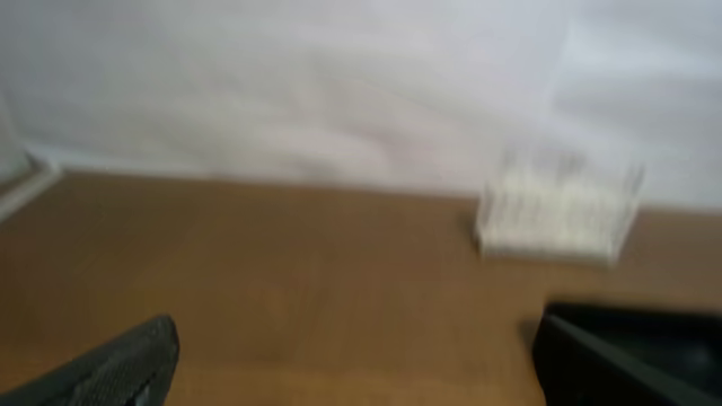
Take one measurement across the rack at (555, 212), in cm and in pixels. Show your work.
Physical size ≈ 18.4 cm
Opposite edges: (481, 202), (635, 213)
Size in the image = √((635 - 481)² + (213 - 202)²) = 154 px
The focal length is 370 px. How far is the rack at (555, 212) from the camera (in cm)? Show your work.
Depth = focal length × physical size / size in the image = 370 × 18.4 / 154 = 44.2 cm
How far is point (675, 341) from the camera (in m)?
0.344
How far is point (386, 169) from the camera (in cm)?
63.6
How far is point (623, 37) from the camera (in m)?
0.530
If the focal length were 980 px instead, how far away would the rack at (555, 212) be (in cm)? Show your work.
Depth = focal length × physical size / size in the image = 980 × 18.4 / 154 = 117.1 cm
